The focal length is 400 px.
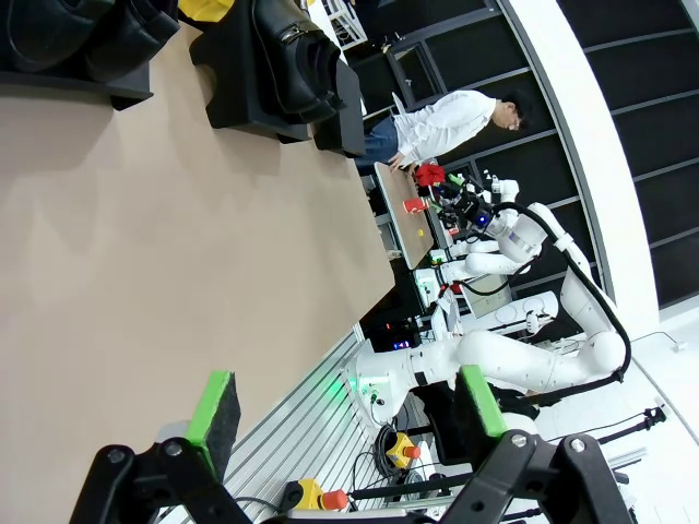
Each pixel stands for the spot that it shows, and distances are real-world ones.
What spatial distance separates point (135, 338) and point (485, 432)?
1.051ft

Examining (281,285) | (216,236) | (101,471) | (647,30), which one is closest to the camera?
(101,471)

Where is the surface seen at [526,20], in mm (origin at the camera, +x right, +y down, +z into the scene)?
(2011, -2797, 3534)

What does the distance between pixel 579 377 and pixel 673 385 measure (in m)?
2.765

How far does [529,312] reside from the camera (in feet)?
9.404

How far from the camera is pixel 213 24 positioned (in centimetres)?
55.9

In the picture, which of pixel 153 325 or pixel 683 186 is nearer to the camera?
pixel 153 325

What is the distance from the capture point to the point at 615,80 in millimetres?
3224

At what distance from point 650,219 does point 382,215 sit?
3329 mm

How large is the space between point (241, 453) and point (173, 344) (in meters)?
0.319

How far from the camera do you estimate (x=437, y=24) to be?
4099mm

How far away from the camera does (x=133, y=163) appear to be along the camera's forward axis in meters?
0.373

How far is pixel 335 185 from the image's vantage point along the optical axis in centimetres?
96.6

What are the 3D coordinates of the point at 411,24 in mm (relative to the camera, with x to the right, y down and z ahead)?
(776, -3026, 4242)

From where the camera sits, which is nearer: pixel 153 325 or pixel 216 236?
pixel 153 325

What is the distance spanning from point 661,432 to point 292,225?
2874 mm

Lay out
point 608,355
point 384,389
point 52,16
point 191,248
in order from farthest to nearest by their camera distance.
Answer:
point 384,389 → point 608,355 → point 191,248 → point 52,16

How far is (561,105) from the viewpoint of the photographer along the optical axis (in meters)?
3.570

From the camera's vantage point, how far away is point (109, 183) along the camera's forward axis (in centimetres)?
33.7

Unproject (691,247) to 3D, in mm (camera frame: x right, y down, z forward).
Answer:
(3782, -228, 3177)

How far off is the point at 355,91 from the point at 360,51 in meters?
4.278

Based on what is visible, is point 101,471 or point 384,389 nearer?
point 101,471

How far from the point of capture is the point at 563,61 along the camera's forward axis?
11.368 feet
